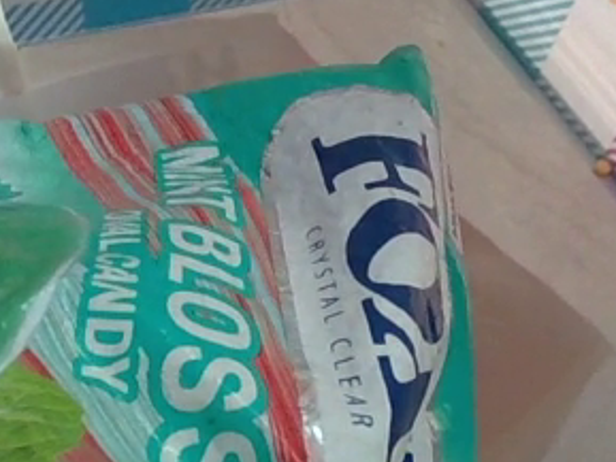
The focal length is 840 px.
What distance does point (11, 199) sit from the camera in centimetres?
9.6

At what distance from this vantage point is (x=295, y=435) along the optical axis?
0.076 metres

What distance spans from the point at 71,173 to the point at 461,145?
0.495 metres

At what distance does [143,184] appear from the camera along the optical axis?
0.325ft

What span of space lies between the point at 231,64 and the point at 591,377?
318 mm

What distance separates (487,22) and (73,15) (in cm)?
32.6

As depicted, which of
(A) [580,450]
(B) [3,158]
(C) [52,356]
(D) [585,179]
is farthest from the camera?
(D) [585,179]

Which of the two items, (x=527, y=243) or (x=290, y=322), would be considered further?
(x=527, y=243)

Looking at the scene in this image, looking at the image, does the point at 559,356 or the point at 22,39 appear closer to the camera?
the point at 559,356

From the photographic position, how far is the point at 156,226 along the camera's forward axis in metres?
0.090

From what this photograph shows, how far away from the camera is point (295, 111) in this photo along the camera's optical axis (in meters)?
0.115

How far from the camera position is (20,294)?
0.076m

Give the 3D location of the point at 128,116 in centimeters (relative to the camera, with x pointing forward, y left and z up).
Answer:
(11.4, 2.4, 1.5)

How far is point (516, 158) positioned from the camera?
1.887ft

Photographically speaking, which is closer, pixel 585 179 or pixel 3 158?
pixel 3 158

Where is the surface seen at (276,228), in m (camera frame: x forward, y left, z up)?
(0.097, 0.004, 0.000)

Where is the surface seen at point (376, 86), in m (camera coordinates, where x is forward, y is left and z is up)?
(0.125, -0.010, 0.021)

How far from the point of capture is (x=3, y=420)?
68 mm

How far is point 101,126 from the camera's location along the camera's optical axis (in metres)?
0.112

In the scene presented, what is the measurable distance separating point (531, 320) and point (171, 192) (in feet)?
1.399

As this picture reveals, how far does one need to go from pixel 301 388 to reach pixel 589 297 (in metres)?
0.463

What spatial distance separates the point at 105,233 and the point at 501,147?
20.45 inches

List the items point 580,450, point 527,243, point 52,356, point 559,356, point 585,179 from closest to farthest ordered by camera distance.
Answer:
point 52,356 < point 580,450 < point 559,356 < point 527,243 < point 585,179
